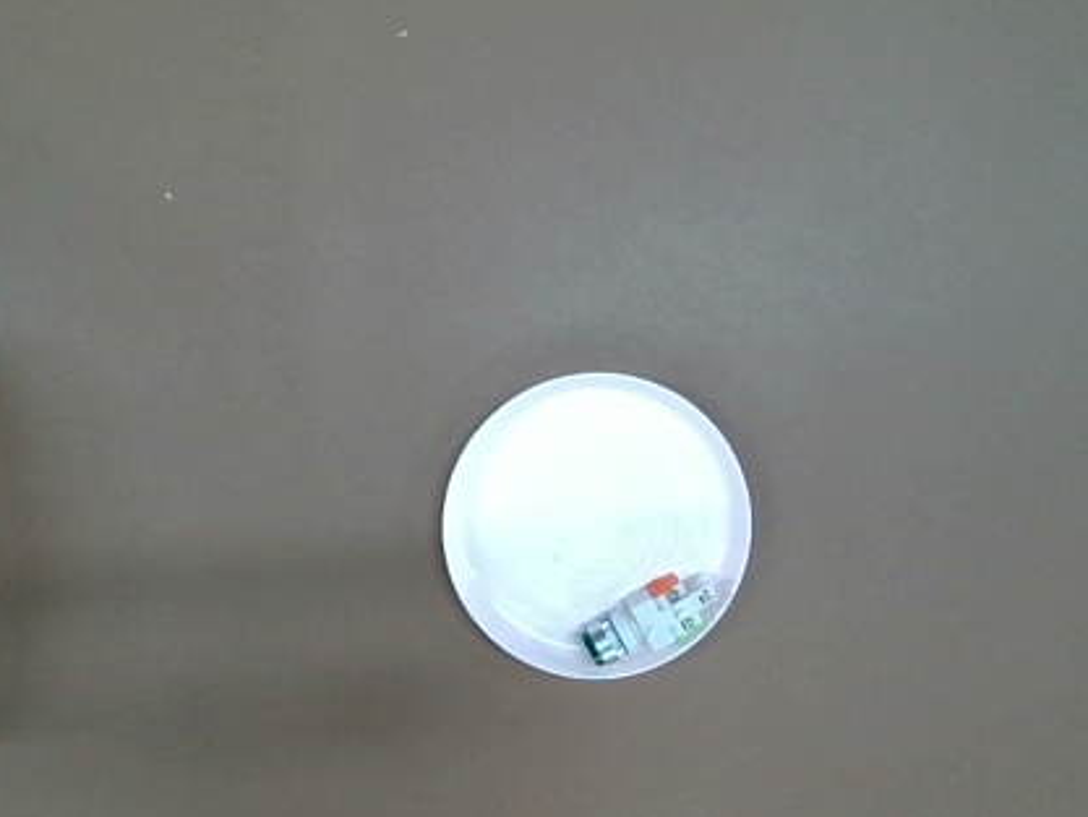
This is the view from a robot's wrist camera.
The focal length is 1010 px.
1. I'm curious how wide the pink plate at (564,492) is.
18.8 cm
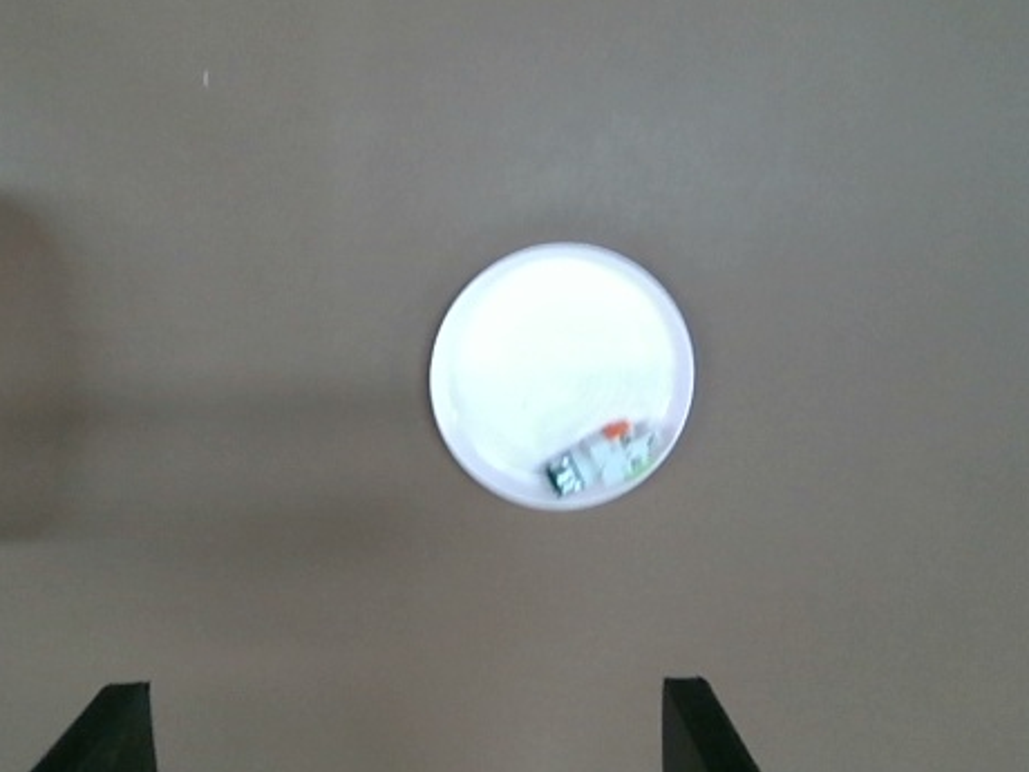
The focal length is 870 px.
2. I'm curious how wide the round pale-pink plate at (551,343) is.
18.9 cm
